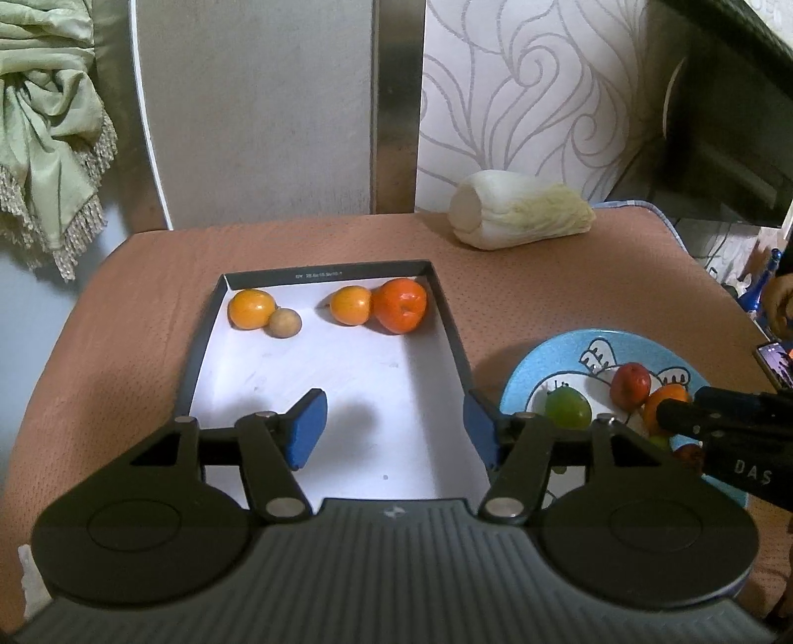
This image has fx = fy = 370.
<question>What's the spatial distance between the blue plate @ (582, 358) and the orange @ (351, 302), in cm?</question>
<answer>17.9</answer>
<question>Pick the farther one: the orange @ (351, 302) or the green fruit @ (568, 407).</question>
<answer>orange</answer>
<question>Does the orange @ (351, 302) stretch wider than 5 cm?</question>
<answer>no</answer>
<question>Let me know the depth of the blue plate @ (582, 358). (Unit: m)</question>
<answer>0.251</answer>
